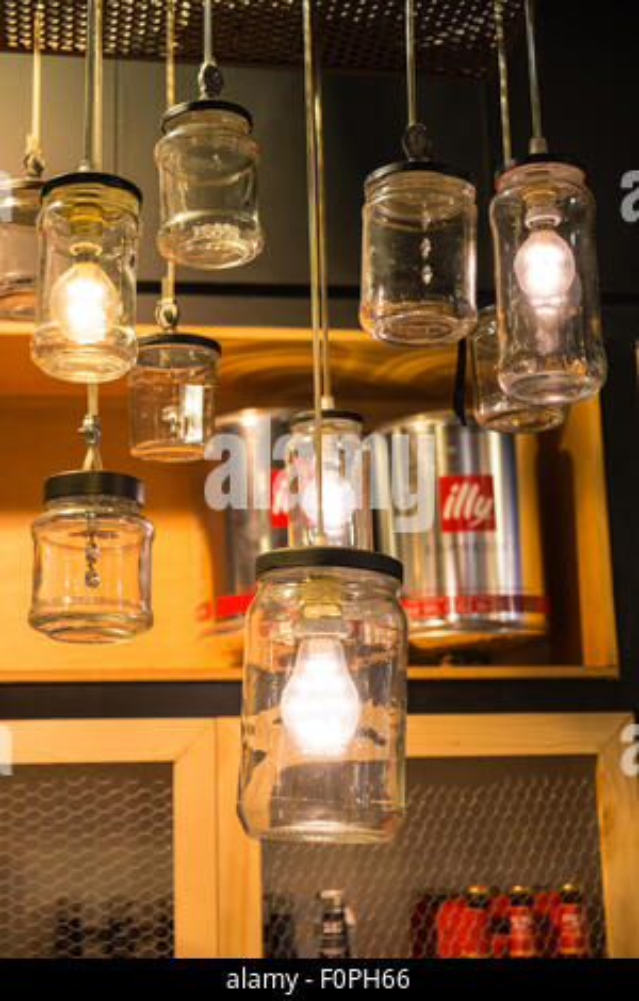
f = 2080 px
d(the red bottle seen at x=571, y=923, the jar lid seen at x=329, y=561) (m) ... 0.97
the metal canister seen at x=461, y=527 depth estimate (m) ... 2.46
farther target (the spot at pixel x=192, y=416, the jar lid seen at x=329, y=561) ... spot at pixel x=192, y=416
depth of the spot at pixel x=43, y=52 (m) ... 2.55
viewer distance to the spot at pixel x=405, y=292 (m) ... 1.66
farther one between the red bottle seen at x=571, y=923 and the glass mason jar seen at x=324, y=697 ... red bottle
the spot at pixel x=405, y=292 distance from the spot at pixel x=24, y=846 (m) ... 0.95
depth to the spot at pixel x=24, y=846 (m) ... 2.32
